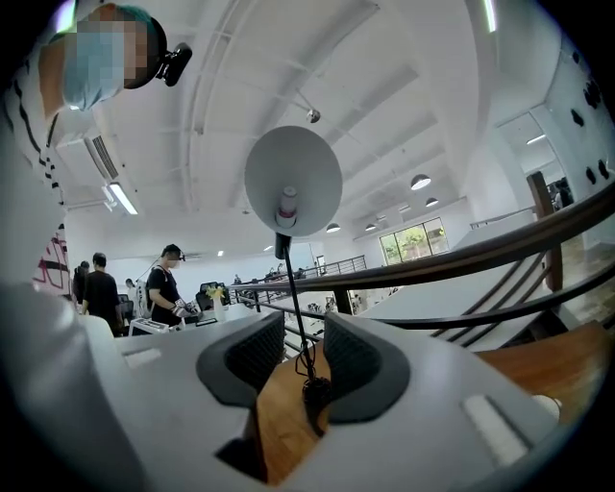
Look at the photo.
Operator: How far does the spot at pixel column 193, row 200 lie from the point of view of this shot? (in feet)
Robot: 12.1 feet
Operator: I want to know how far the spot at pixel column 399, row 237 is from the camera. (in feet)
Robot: 22.6 feet
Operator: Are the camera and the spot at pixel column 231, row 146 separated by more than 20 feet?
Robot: No
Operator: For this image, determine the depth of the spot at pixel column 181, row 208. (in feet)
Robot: 13.0 feet
